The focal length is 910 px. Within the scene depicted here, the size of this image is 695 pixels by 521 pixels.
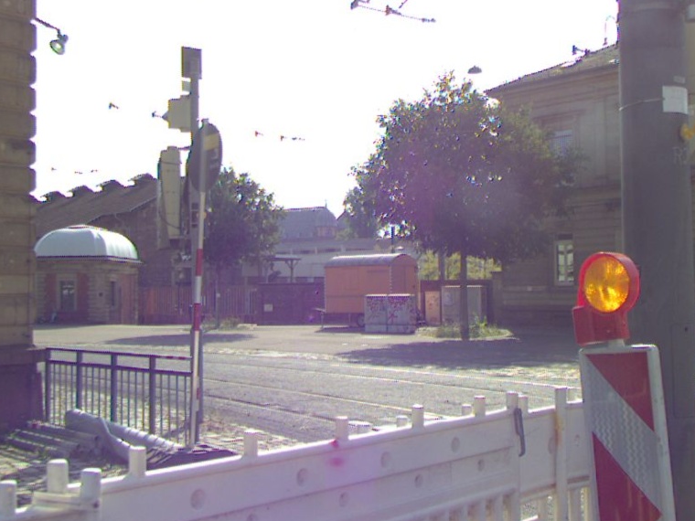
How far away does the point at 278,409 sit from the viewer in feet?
44.5

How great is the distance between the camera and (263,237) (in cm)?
3801

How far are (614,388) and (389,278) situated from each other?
21.9 meters

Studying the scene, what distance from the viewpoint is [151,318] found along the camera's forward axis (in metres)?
48.9

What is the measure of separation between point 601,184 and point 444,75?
784cm

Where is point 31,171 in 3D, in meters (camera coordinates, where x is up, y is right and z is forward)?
(0.98, -3.60, 10.23)

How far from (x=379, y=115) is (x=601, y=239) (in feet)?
33.0

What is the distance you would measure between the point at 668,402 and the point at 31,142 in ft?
32.0

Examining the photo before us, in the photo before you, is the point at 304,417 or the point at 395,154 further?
the point at 395,154

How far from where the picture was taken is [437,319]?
1586 inches

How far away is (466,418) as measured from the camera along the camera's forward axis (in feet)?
40.5

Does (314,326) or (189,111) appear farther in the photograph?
(314,326)

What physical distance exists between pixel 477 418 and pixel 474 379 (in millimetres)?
6391

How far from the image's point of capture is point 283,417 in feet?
42.1

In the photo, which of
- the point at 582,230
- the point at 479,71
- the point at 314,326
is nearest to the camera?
the point at 479,71

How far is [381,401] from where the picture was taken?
48.0 ft

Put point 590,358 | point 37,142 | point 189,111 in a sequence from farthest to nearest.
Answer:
point 590,358
point 189,111
point 37,142

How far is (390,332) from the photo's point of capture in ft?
115

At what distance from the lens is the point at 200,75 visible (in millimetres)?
11706

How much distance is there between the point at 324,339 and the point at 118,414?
26706mm

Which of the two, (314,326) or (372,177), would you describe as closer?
(372,177)

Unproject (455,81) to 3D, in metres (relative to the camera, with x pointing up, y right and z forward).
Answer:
(6.10, 3.81, 32.20)

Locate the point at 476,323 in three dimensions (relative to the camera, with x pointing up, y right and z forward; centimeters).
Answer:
(-256, 549, 3888)
